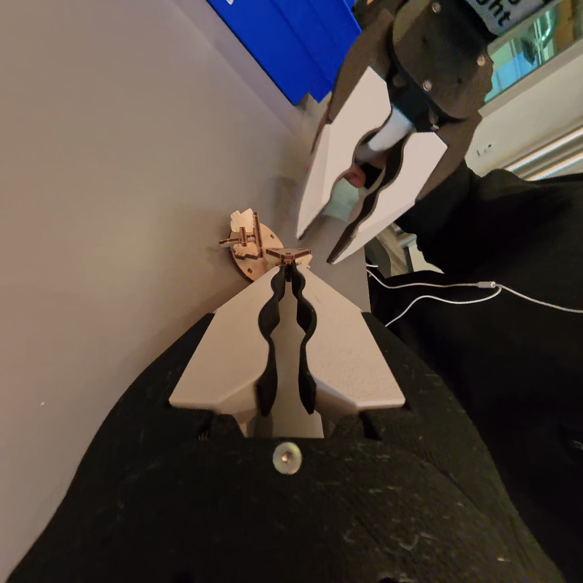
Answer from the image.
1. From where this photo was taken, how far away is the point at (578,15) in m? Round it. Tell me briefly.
The point at (578,15) appears at a camera distance of 2.60 m.
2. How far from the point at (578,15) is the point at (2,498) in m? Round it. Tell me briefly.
A string stretched from the point at (2,498) to the point at (578,15) would measure 5.03 m.
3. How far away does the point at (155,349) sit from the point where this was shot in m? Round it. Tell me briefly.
The depth of the point at (155,349) is 0.12 m.
